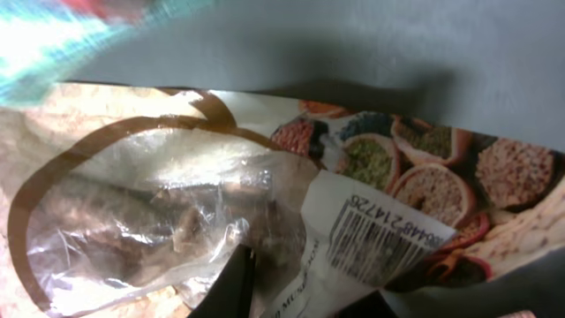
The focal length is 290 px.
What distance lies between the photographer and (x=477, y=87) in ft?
0.269

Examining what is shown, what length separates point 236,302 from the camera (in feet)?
0.187

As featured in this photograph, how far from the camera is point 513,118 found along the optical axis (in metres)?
0.082

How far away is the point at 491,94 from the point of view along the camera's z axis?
8.2 cm

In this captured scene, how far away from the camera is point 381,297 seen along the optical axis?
0.058m

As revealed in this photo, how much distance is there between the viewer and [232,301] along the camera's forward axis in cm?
5.7

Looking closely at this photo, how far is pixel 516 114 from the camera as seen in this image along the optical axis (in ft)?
0.268

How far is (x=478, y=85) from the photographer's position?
0.082m

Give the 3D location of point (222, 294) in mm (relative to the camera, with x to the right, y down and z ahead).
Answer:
(-13, 28, 60)

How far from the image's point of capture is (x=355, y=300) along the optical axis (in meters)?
0.058
